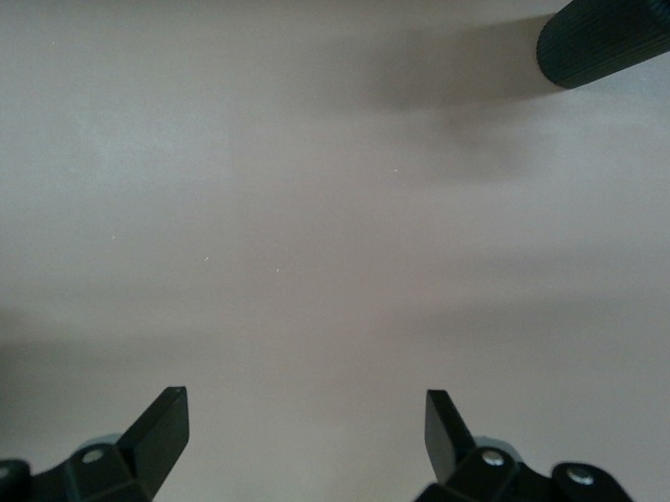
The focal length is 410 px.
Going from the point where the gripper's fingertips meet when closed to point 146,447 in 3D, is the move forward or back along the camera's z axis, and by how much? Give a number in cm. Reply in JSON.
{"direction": "back", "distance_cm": 4.8}

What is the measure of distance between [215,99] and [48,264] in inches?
12.87

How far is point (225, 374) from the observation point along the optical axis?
23.17 inches

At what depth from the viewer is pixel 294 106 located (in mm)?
527

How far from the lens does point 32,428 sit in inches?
23.67

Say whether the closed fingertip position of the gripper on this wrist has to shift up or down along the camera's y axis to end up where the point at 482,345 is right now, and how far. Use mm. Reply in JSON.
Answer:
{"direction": "down", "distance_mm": 75}

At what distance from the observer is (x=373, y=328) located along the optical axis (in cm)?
57.8

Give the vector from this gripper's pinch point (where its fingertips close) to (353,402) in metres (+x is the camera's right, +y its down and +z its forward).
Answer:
(0.034, 0.161, 0.433)

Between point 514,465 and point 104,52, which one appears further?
point 104,52

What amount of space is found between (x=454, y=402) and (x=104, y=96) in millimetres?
644

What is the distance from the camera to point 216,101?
0.526 metres

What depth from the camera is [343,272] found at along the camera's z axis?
564 mm

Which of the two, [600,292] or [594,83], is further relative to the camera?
[600,292]

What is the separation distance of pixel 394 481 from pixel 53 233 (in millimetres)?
613

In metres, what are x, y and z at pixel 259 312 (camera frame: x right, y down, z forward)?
(-0.111, 0.084, 0.573)

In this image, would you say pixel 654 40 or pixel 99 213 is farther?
pixel 99 213

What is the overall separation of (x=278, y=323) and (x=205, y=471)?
0.265 m

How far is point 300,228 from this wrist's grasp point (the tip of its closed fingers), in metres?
0.403

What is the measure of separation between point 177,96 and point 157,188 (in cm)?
12.4

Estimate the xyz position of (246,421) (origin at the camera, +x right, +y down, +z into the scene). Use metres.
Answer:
(-0.136, 0.253, 0.602)

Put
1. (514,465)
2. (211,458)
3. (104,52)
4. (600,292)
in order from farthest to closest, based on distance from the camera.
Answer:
(211,458), (600,292), (104,52), (514,465)

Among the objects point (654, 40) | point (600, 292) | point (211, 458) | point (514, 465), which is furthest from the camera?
point (211, 458)

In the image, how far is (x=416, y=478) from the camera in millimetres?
618

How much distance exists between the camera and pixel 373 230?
55.4 centimetres

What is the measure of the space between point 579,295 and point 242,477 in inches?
22.37

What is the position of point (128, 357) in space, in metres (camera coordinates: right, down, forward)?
(-0.304, 0.152, 0.584)

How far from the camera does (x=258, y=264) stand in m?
0.562
